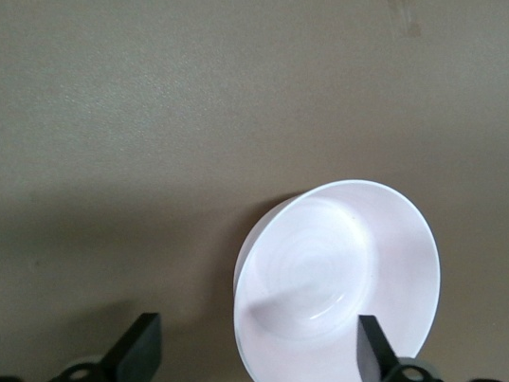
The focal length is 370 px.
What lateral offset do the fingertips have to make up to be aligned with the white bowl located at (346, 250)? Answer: 4.9 cm to the right
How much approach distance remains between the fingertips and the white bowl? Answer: approximately 6.1 cm
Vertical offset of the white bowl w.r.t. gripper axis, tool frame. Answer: 1.8 cm up
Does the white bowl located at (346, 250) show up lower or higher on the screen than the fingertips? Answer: higher
